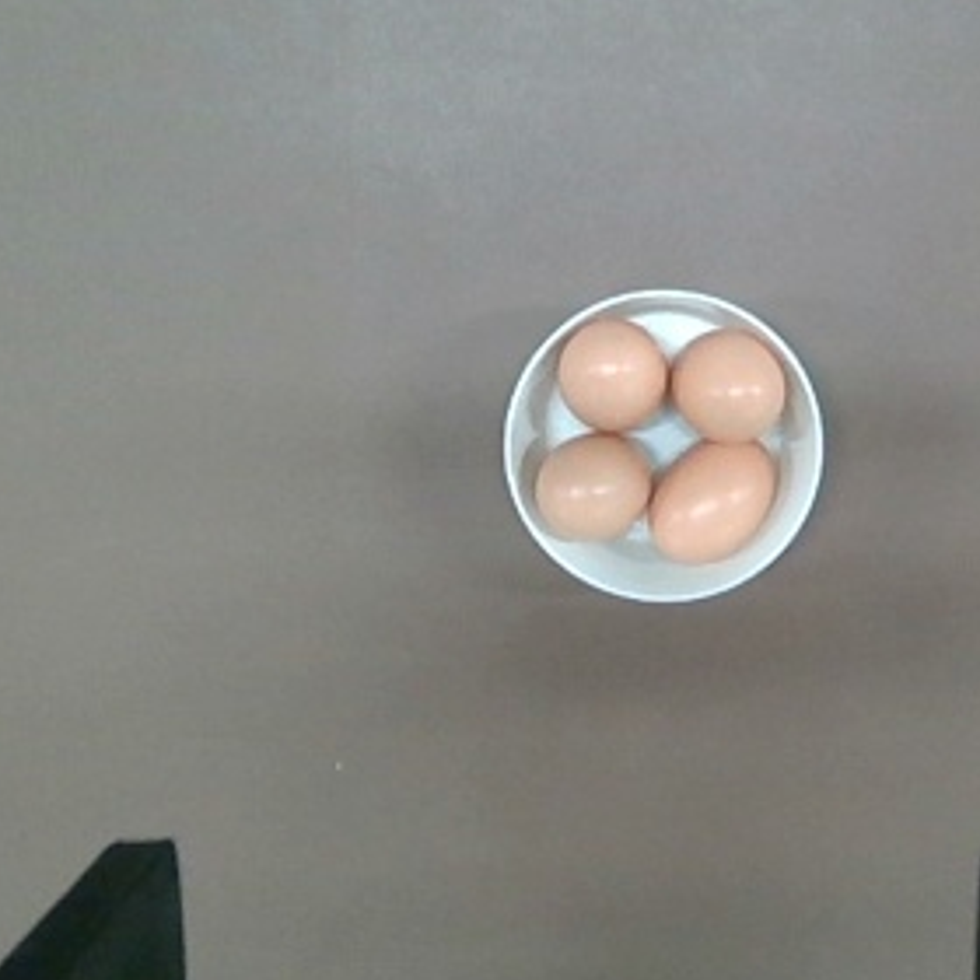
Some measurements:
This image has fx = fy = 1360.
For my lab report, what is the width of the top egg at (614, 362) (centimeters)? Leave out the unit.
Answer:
4.2
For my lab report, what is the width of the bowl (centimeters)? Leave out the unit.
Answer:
12.2
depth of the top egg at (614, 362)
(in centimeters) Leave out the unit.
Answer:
50.1
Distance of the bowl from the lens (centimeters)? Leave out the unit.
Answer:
52.7
